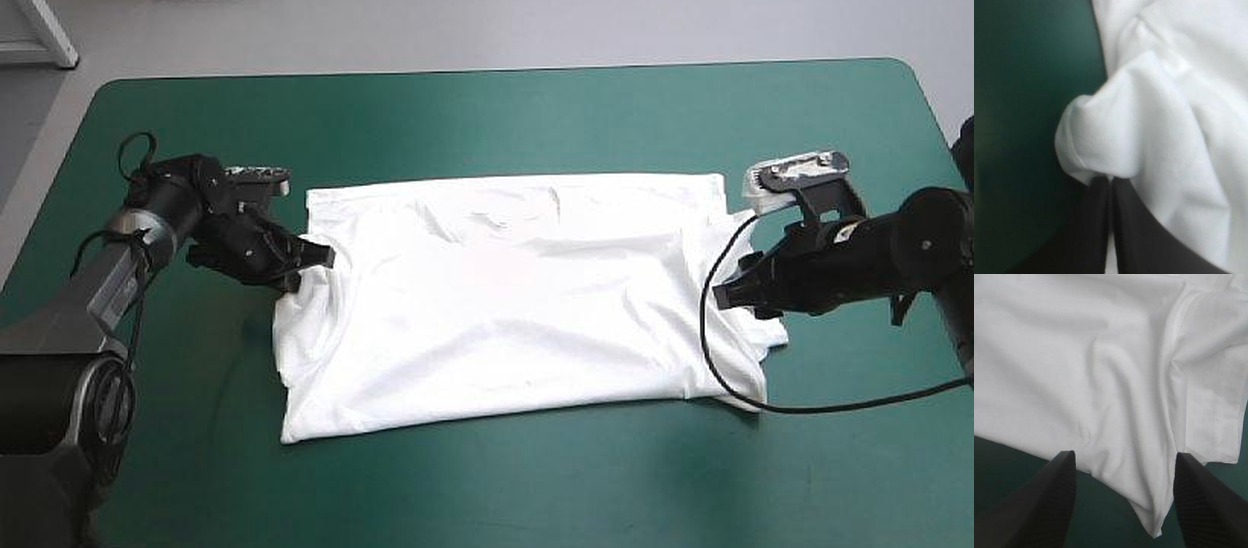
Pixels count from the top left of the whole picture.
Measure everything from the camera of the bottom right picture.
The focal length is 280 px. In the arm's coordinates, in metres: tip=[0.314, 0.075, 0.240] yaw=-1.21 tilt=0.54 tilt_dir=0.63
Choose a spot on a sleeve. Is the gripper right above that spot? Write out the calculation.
Sleeve: pixel (1225, 388)
Spot straight below the gripper: (1145, 456)
Offset right in the picture ~ 0.075 m
Offset up in the picture ~ 0.067 m
Picture right, in the arm's axes = (cos(yaw), sin(yaw)) = (cos(-1.21), sin(-1.21)) = (0.353, -0.936)
Picture up, in the arm's axes = (-sin(yaw), cos(yaw)) = (0.936, 0.353)
Move = offset right * picture right + offset up * picture up = 0.075 * (0.353, -0.936) + 0.067 * (0.936, 0.353) = (0.089, -0.047) m
New position = tip + move = (0.314, 0.075) + (0.089, -0.047) = (0.403, 0.028) m
Length of the move = sqrt(0.089**2 + (-0.047)**2) = 0.101 m
Lined up (within 0.02 m)? 0.101 >= 0.02, so no
